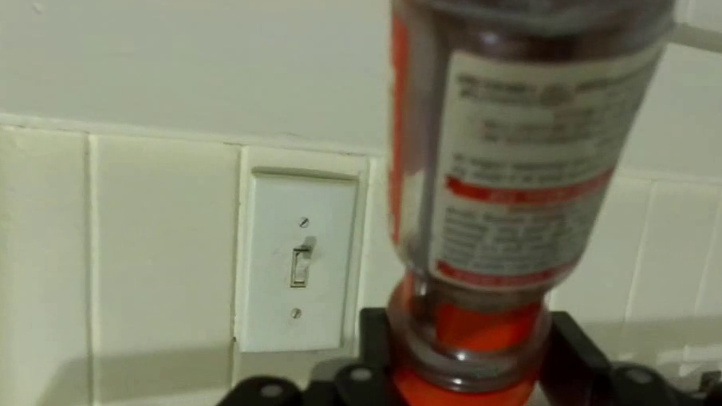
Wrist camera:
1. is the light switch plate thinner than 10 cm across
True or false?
True.
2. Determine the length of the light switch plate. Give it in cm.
12.7 cm.
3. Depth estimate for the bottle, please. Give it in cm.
8.5 cm.
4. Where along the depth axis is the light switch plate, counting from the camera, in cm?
35.2 cm.
